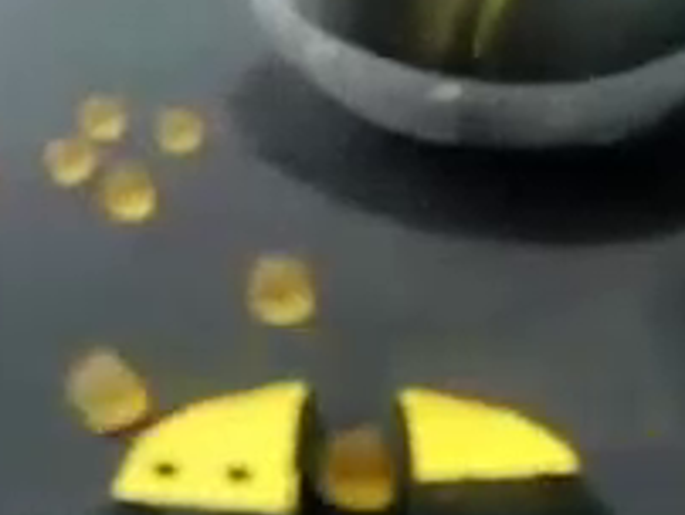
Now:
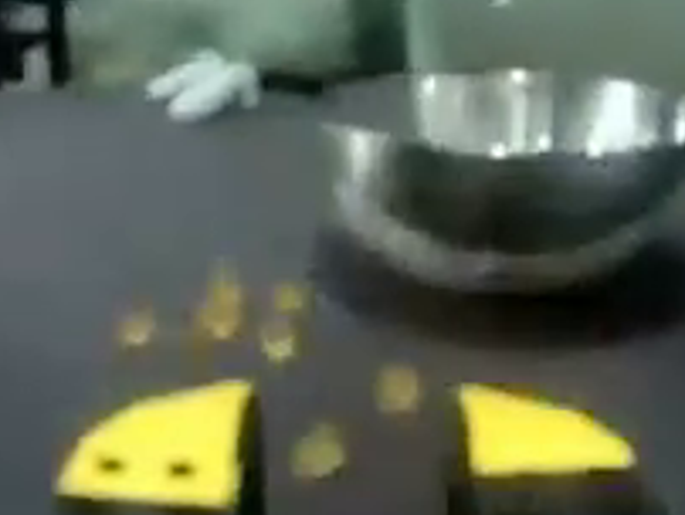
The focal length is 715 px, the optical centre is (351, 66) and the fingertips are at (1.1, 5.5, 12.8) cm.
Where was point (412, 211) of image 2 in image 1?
[350, 18]
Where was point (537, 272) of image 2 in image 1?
[525, 114]
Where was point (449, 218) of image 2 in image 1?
[400, 27]
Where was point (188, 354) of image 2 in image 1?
[36, 201]
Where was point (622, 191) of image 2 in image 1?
out of view
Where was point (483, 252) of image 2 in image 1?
[446, 76]
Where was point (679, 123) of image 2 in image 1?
out of view
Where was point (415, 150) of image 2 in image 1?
out of view
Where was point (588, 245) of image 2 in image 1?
[601, 78]
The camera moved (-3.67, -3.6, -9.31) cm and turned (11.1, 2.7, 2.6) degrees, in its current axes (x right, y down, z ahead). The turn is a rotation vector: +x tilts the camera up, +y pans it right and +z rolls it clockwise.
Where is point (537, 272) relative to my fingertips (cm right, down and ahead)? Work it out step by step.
In image 1: (525, 114)
Lens distortion: too large to triangulate
Depth ≈ 27.8 cm
Right of the camera ≈ 7.6 cm
Down from the camera ≈ 8.5 cm
From the fingertips = (right, down, depth) - fingertips = (7.6, 8.5, 27.8) - (1.1, 5.5, 12.8) = (6.5, 3.0, 15.0) cm
Between the fingers? no
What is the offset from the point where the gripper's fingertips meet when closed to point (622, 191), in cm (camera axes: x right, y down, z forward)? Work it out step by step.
In image 1: out of view, so can't triangulate
Depth ≈ 25.6 cm
Right of the camera ≈ 10.3 cm
Down from the camera ≈ 4.8 cm
From the fingertips = (right, down, depth) - fingertips = (10.3, 4.8, 25.6) - (1.1, 5.5, 12.8) = (9.2, -0.7, 12.8) cm
Between the fingers? no
